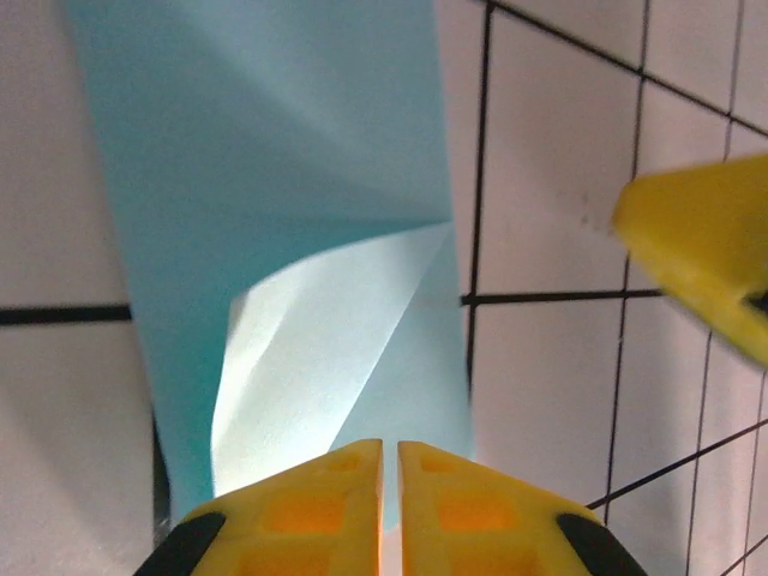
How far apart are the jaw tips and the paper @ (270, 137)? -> 3.2 inches from the fingertips.
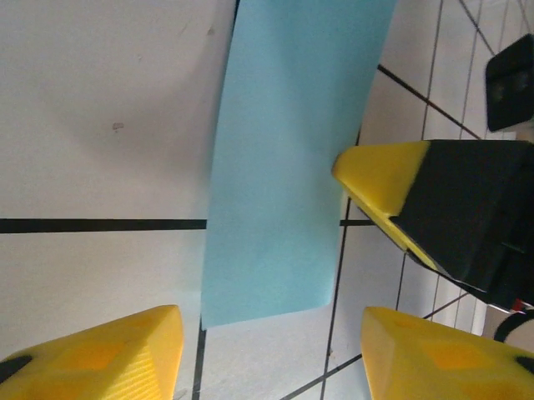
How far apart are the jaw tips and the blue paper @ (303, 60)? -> 4.8 inches from the fingertips.
